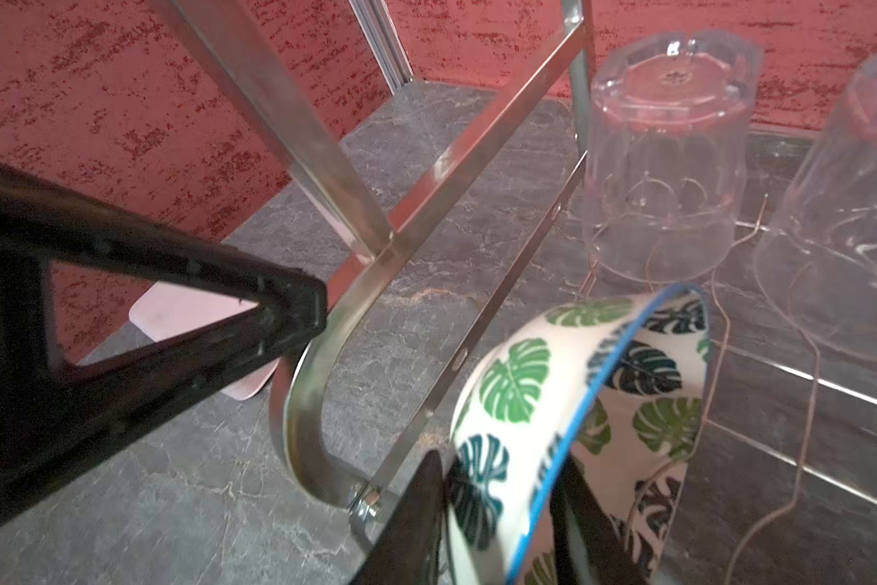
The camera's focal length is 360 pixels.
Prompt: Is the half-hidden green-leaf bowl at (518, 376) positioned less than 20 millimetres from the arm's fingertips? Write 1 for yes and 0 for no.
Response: 0

